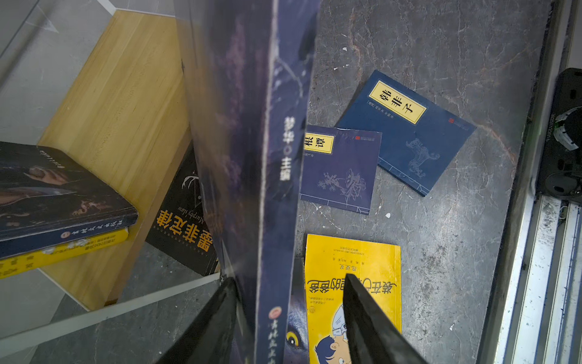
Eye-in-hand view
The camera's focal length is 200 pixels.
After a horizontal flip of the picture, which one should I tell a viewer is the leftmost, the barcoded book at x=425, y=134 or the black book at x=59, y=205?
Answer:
The barcoded book
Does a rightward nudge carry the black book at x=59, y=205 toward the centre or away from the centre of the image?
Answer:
Toward the centre
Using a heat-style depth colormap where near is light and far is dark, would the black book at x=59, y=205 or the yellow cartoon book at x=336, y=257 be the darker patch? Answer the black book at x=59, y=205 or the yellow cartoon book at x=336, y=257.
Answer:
The yellow cartoon book
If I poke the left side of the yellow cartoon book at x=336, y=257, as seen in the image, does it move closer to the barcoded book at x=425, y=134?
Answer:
Yes
